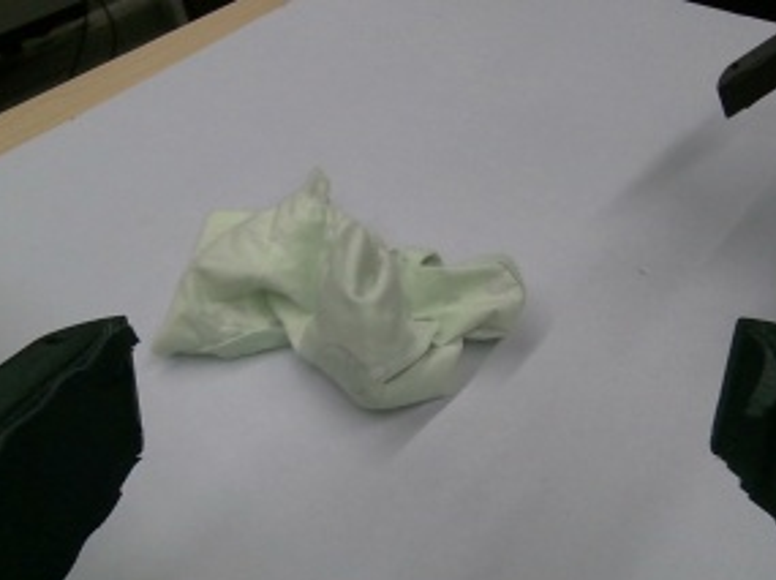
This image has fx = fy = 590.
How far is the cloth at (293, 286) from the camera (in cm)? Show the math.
Real size: about 12.8 cm
Edges: (199, 245), (456, 358)
Size in the image = sqrt((456 - 199)^2 + (358 - 245)^2) = 281 px
Depth = focal length * real size / size in the image = 590 * 12.8 / 281 = 26.9 cm
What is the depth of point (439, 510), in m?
0.226
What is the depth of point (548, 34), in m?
0.441
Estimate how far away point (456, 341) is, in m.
0.257
